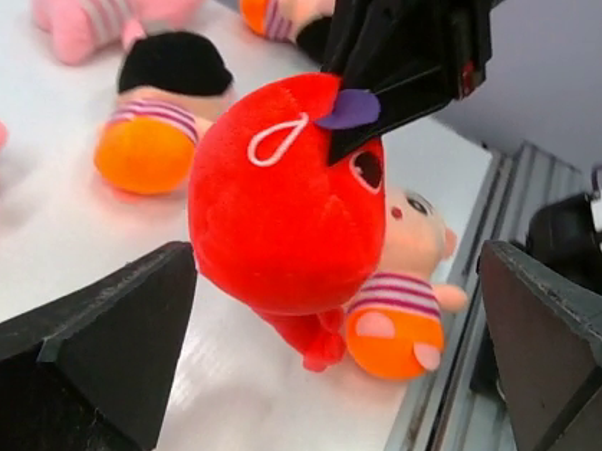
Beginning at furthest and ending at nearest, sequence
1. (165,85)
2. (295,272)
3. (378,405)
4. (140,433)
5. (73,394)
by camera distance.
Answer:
(165,85), (378,405), (295,272), (140,433), (73,394)

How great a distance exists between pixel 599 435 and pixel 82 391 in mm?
80

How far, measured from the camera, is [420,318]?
1.464 ft

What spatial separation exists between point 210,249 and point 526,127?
60.5 cm

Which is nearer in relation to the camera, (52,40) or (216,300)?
(216,300)

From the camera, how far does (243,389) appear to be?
0.447 metres

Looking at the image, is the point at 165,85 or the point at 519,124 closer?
the point at 165,85

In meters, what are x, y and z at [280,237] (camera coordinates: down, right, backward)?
(0.005, -0.008, -0.255)

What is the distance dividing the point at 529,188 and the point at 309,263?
0.523 m

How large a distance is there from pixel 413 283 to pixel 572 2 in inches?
16.12

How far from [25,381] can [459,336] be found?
0.494 m

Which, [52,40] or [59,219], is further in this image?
[52,40]

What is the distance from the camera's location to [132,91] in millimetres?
515

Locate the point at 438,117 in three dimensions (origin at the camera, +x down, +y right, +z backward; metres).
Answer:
(-0.154, 0.196, -0.776)

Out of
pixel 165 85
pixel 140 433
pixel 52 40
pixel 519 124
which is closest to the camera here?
pixel 140 433

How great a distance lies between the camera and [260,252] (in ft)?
0.848

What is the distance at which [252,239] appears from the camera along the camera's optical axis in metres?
0.257

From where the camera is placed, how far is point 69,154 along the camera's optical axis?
1.770ft

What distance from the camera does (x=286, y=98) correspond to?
25.9cm

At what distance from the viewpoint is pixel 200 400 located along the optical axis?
43.5 centimetres

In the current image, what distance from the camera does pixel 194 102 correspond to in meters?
0.526

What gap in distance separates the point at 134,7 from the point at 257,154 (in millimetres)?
455

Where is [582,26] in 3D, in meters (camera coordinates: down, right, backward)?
(-0.237, 0.335, -0.623)
